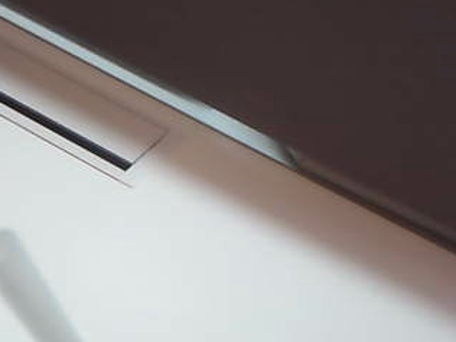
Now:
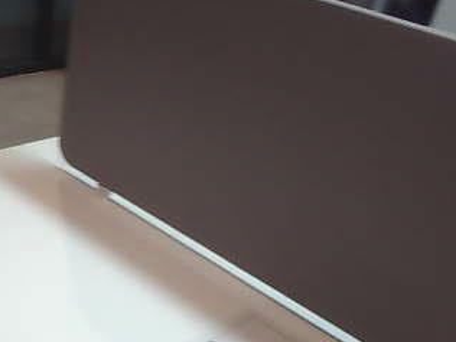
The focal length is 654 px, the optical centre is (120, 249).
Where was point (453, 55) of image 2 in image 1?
out of view
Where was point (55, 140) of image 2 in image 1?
out of view
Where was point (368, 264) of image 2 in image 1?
out of view
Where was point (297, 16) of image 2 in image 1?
out of view
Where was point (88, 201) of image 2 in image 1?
out of view
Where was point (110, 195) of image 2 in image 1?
out of view
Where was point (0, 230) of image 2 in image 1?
out of view
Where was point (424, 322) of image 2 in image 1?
out of view
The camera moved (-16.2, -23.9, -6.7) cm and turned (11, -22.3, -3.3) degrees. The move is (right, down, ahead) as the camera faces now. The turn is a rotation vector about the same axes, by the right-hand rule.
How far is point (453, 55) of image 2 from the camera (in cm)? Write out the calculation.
Same point in image 1: out of view, so can't triangulate
Estimated depth ≈ 56.9 cm
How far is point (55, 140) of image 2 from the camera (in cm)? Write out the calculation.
Same point in image 1: out of view, so can't triangulate
Estimated depth ≈ 112.5 cm
